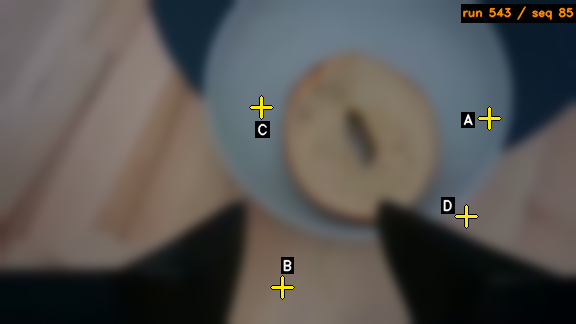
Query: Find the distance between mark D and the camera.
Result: ~20.5 cm.
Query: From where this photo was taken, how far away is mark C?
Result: ~21.2 cm.
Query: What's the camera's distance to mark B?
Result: ~20.3 cm.
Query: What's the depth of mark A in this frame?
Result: ~18.0 cm.
